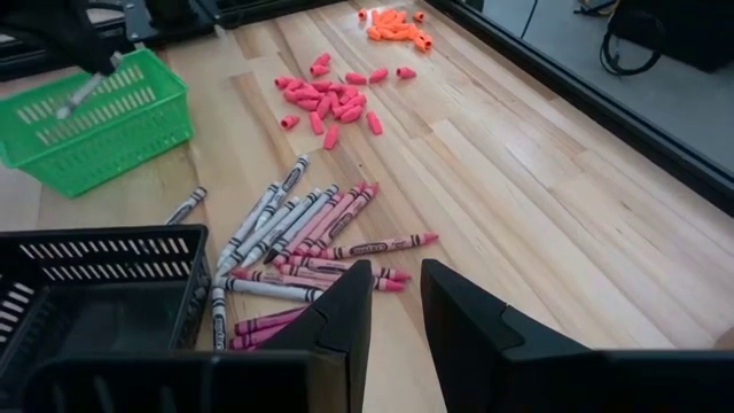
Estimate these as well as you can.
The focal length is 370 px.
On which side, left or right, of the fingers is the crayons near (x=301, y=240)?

left

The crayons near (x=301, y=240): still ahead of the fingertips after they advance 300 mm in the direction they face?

no

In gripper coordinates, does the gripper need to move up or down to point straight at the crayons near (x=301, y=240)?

down

